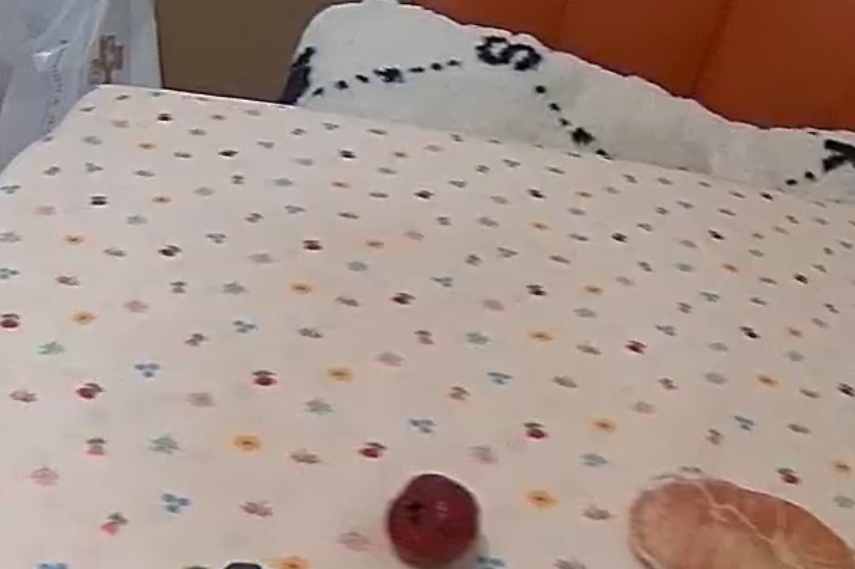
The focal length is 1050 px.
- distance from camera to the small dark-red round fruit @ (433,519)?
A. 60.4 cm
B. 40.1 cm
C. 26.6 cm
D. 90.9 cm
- C
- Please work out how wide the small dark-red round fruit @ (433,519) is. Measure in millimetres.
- 26 mm
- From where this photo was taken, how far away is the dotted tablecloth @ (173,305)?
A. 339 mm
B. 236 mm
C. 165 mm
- A
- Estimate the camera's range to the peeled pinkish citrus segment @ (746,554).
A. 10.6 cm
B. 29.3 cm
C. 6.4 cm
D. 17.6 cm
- B
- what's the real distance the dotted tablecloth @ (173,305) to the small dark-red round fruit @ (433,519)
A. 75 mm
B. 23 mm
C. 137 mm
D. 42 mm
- C
